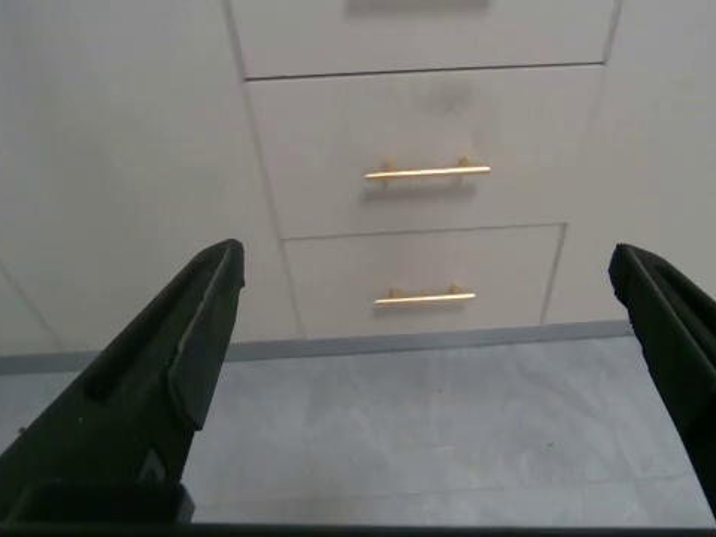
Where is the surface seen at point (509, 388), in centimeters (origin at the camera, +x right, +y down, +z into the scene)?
(26.0, 20.7, 80.9)

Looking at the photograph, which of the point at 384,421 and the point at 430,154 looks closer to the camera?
the point at 430,154

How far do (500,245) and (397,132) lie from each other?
225mm

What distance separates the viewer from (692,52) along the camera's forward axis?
1.604ft

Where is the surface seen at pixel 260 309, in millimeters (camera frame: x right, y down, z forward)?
(-150, 64, 761)

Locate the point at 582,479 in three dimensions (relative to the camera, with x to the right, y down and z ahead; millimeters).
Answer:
(336, 317, 692)

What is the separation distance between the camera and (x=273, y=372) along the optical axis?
890mm

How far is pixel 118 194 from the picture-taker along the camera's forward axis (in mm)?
625

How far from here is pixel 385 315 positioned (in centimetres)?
76.5

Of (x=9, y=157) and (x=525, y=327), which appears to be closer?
(x=9, y=157)

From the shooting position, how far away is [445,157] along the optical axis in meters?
0.578

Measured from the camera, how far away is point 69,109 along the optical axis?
55.2cm

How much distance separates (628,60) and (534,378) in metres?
0.527

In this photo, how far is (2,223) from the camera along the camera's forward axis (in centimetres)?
65.5

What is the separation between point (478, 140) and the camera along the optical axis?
0.563 meters

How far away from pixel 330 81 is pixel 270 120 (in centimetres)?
8.4

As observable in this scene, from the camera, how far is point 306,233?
66.0cm

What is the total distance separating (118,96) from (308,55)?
0.701ft

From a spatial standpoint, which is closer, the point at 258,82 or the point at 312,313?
the point at 258,82

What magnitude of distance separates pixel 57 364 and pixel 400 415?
25.66 inches

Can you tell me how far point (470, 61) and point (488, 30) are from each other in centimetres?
3.5
